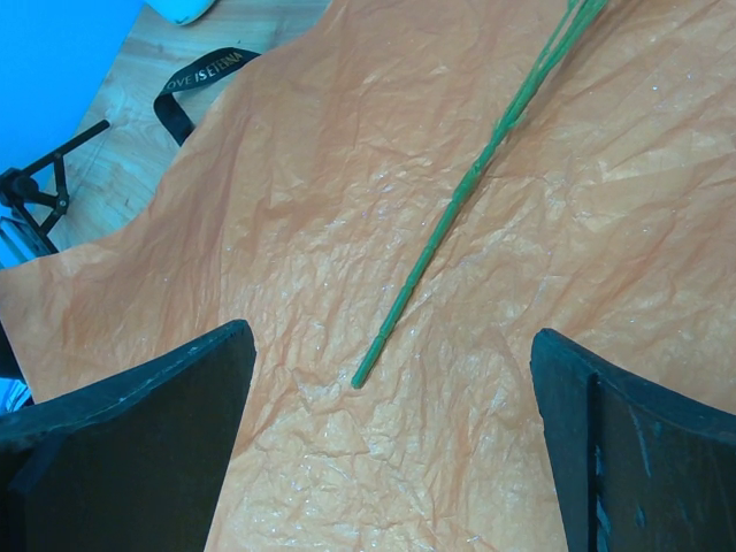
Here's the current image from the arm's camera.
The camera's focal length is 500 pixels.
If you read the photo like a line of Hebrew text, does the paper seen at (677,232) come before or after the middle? before
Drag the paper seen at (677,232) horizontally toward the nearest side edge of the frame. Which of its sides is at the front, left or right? right
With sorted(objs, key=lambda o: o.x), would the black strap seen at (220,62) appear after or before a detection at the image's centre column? before
